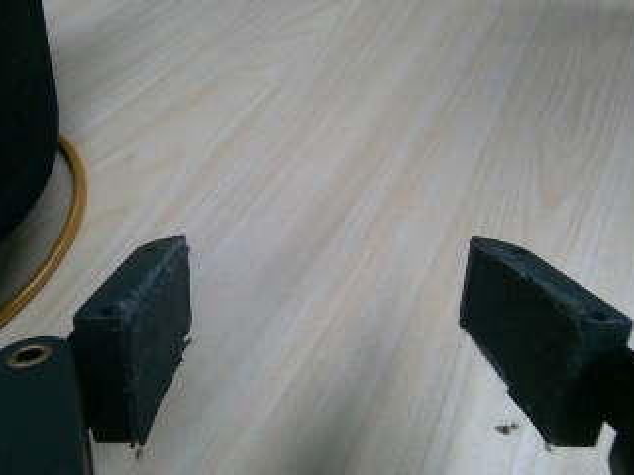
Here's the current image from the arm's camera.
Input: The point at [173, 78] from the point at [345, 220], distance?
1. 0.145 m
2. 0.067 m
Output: 1
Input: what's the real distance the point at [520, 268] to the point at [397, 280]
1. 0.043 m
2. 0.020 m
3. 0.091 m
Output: 3
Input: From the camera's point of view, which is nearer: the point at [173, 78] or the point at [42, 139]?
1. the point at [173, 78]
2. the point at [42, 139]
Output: 2
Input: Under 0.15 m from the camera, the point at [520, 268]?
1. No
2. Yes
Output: 2
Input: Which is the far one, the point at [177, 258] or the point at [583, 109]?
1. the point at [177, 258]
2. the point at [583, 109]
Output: 2
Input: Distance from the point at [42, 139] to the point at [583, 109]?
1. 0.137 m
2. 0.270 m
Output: 2
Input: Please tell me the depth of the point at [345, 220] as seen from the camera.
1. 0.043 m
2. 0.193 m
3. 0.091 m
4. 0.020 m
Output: 2
